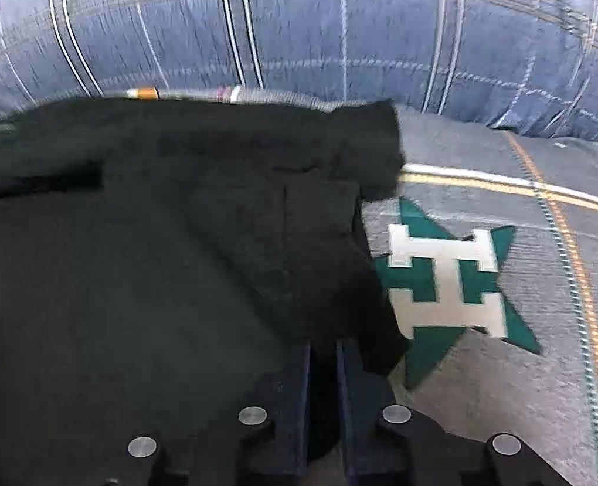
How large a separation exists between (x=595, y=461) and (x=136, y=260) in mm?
243

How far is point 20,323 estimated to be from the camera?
0.141 metres

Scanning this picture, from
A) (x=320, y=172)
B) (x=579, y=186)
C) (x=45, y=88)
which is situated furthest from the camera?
(x=45, y=88)

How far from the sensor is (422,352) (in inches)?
5.61

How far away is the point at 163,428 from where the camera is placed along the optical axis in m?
0.120

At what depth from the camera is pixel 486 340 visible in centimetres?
14.3

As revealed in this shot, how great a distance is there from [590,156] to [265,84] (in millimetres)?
301

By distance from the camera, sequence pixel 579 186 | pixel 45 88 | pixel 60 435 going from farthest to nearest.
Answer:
pixel 45 88
pixel 579 186
pixel 60 435

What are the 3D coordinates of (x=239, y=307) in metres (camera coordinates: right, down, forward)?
(-0.025, 0.027, 0.147)

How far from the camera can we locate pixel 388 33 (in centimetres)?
23.3

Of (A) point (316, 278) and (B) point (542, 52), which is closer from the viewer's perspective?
(A) point (316, 278)

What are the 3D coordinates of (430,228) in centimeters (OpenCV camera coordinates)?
(6.9, -0.8, 18.0)

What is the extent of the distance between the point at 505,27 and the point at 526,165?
0.115 metres

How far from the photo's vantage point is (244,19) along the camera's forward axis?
23.5 cm

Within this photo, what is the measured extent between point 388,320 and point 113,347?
0.387 feet

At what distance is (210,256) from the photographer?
15.9 cm

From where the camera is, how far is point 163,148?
7.34 inches

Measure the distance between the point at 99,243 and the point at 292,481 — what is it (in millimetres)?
152

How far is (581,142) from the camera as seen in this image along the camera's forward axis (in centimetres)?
26.8

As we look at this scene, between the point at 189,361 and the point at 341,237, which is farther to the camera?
the point at 341,237

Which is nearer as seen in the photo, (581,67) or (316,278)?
(316,278)

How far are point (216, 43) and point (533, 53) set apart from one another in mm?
262

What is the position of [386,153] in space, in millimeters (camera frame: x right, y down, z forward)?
(48, -50, 193)
